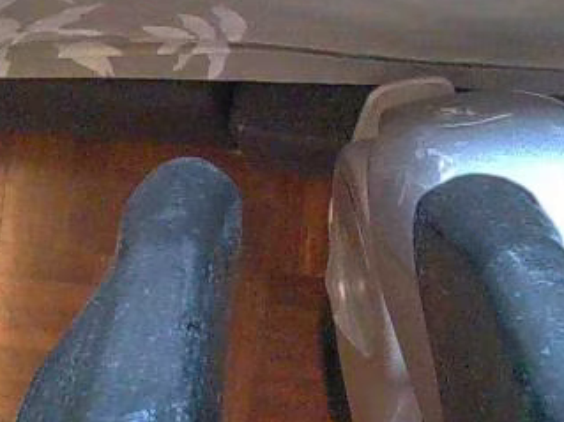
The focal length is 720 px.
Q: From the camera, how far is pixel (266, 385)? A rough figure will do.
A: 610 mm
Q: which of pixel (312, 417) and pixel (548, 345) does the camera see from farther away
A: pixel (312, 417)
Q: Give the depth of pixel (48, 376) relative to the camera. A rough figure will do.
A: 63 mm
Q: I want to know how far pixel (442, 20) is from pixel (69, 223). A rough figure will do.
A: 479 mm
